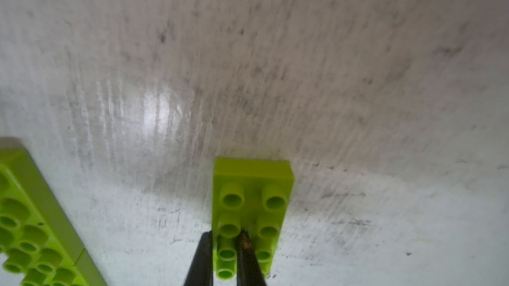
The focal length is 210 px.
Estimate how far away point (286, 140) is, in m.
0.086
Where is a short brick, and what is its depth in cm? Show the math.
Position in the image: (251, 200)
Endpoints: (212, 218), (283, 220)
Span in pixels = √((283 − 212)² + (220 − 218)²) = 71 px
Actual span ≈ 3.1 cm
Distance from the camera = focal length × actual span ÷ span in pixels = 210 × 3.1 ÷ 71 = 9.2 cm
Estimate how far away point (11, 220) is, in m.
0.089
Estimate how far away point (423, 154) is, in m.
0.090
